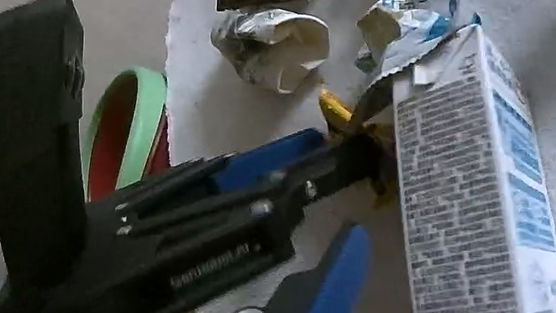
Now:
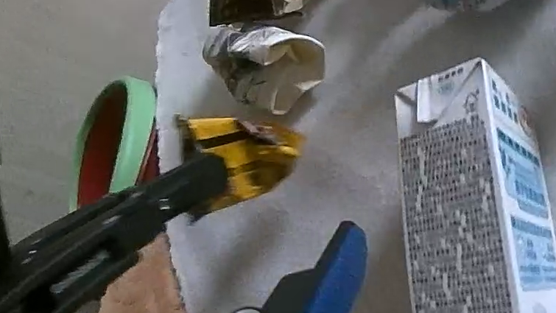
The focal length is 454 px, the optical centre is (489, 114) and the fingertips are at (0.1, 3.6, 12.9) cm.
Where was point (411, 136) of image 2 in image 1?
[408, 99]
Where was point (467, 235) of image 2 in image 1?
[464, 191]
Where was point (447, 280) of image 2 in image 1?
[444, 237]
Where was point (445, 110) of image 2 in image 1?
[442, 73]
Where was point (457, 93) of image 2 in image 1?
[454, 56]
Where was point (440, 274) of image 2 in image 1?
[437, 231]
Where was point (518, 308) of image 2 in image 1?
[515, 262]
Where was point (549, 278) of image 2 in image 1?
[544, 240]
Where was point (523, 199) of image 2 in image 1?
[518, 160]
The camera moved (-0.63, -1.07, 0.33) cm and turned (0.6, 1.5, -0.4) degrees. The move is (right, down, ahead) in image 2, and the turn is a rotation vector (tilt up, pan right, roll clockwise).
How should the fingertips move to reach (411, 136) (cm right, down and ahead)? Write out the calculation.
In image 1: (408, 99)
Lens distortion: small
Without the rotation = (408, 99) rotated by (-0.6, -1.5, 0.4) degrees = (396, 103)
Parallax in y = 103 - 136 = -33 px
Pixels from centre = 103 - 114 = -11 px
Depth = (focal length · move down - pixels from centre · move ahead) / parallax = (454 · (-1.07) - (-11) · 0.33) / (-33) = (-485.78 - (-3.63)) / (-33) = -482.15 / (-33) = 14.6 cm
Right of the camera = (x - centre x) · depth / focal length = (411 - 489) · 14.6 / 454 = -2.5 cm
Down from the camera = (y - centre y) · depth / focal length = (136 - 114) · 14.6 / 454 = 0.7 cm
Offset = (right, down, depth) - fingertips = (-2.5, 0.7, 14.6) - (0.1, 3.6, 12.9) = (-2.6, -2.9, 1.7) cm
Between the fingers? no
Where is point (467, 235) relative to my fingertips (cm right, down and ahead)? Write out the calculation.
In image 1: (464, 191)
Lens distortion: small
Without the rotation = (464, 191) rotated by (-0.6, -1.5, 0.4) degrees = (451, 196)
Parallax in y = 196 - 235 = -39 px
Pixels from centre = 196 - 114 = 82 px
Depth = (focal length · move down - pixels from centre · move ahead) / parallax = (454 · (-1.07) - 82 · 0.33) / (-39) = (-485.78 - 27.06) / (-39) = -512.84 / (-39) = 13.1 cm
Right of the camera = (x - centre x) · depth / focal length = (467 - 489) · 13.1 / 454 = -0.6 cm
Down from the camera = (y - centre y) · depth / focal length = (235 - 114) · 13.1 / 454 = 3.5 cm
Offset = (right, down, depth) - fingertips = (-0.6, 3.5, 13.1) - (0.1, 3.6, 12.9) = (-0.7, -0.1, 0.2) cm
Between the fingers? yes
